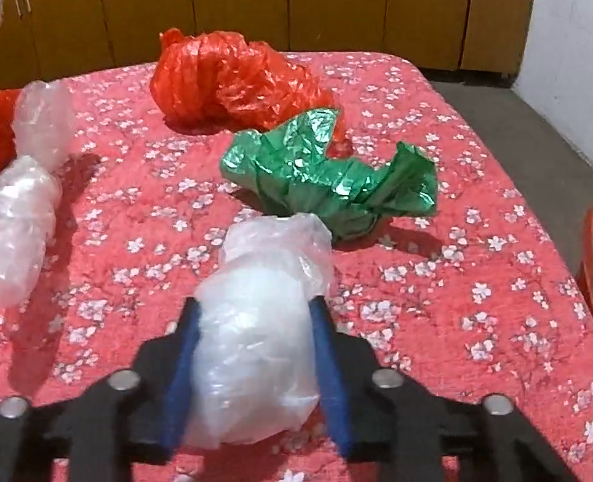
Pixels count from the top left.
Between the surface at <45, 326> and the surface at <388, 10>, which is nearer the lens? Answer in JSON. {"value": "surface at <45, 326>"}
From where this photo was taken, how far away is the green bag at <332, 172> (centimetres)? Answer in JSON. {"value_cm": 17.7}
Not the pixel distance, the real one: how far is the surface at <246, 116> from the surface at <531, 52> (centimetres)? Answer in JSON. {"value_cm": 181.6}
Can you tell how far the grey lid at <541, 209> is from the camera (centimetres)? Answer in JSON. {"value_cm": null}
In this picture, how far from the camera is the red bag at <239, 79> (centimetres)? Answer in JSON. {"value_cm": 24.4}
